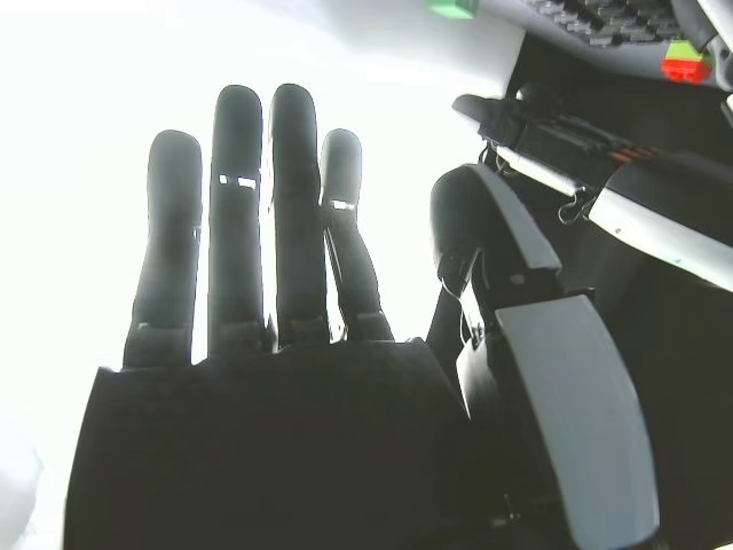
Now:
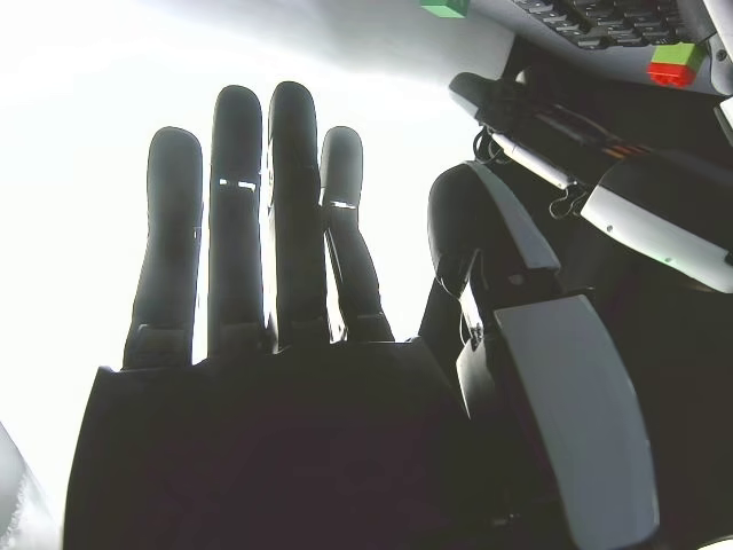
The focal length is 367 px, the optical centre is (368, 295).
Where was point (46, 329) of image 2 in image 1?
[60, 331]
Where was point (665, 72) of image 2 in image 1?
[680, 69]
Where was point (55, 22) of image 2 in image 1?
[66, 30]
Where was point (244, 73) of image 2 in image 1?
[252, 77]
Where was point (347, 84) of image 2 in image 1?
[355, 85]
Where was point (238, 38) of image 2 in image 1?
[246, 41]
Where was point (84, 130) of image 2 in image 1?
[95, 135]
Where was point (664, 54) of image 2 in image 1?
[679, 50]
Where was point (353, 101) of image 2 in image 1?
[361, 102]
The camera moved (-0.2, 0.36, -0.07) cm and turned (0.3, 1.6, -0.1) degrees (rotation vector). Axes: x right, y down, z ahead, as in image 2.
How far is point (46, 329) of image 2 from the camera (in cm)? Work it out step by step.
Same point in image 1: (60, 331)
Lens distortion: too large to triangulate
Estimated depth ≈ 32.7 cm
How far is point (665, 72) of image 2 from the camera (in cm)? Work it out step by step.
Same point in image 1: (680, 69)
Lens distortion: too large to triangulate
Estimated depth ≈ 31.8 cm
